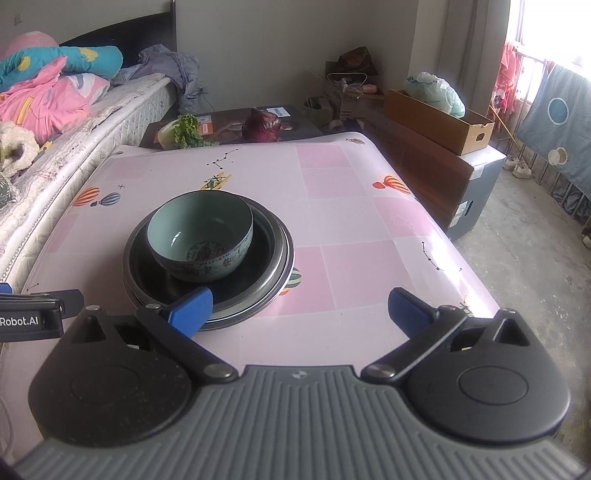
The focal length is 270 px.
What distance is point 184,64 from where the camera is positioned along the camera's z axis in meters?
1.33

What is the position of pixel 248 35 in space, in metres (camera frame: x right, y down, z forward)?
(-0.344, -1.271, 1.519)

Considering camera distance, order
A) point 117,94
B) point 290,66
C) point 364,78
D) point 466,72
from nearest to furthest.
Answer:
point 117,94 < point 466,72 < point 364,78 < point 290,66

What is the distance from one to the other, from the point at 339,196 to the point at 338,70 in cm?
159.9

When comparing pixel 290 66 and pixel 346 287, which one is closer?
pixel 346 287

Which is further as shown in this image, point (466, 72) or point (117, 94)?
point (466, 72)

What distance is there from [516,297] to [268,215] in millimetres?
1130

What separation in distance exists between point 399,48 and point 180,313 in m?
1.73

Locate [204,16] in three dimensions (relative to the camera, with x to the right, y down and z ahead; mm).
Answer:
(-627, -1381, 1359)

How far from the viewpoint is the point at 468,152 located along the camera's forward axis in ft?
2.80

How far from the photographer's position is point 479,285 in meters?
0.32

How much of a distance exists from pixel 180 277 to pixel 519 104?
2847 millimetres

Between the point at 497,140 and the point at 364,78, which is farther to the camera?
the point at 497,140

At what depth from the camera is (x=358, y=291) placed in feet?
1.01

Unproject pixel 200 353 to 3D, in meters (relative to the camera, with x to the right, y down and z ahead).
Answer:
(-0.025, 0.033, 0.062)

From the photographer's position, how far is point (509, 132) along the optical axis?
1919 mm

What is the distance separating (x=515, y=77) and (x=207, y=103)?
2650 mm

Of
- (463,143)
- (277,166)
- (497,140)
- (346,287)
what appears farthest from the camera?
(497,140)

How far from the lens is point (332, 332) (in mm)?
265

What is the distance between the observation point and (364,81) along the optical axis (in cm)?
153.4

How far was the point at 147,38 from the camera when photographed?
1.32 metres

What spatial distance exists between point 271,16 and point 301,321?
1.91 m

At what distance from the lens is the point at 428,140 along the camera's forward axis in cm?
90.9
